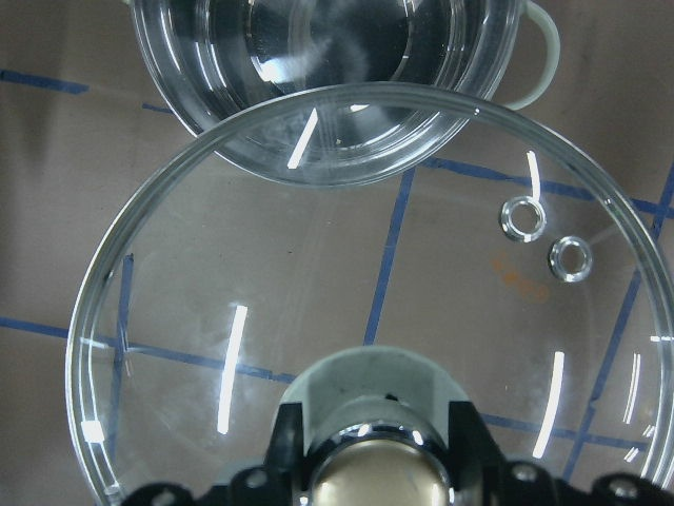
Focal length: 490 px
In three-dimensional space, how far apart are the surface at x=434, y=454 and the surface at x=321, y=18?
(A) 14 in
(B) 1 in
(C) 3 in
(D) 7 in
A
In three-dimensional space, how far apart are the surface at x=344, y=403 and the surface at x=598, y=393?
(A) 28 in
(B) 76 in
(C) 46 in
(D) 17 in
D
In three-dimensional space, how far apart are the surface at x=257, y=195 and the surface at x=306, y=295?
(A) 4 in
(B) 6 in
A
Is the surface at x=321, y=18 nearer the camera than the surface at x=344, y=403, or is it the reverse?
(A) the surface at x=344, y=403
(B) the surface at x=321, y=18
A
Which is at a greater distance from the camera, the surface at x=306, y=295 or the surface at x=434, y=454?
(A) the surface at x=434, y=454
(B) the surface at x=306, y=295
B
Estimate the distance from the camera to the surface at x=257, y=195.
(A) 11 in
(B) 23 in
(C) 16 in
(D) 34 in
C
Which is the far one, the surface at x=115, y=427 or the surface at x=598, y=393?
(A) the surface at x=598, y=393
(B) the surface at x=115, y=427
A
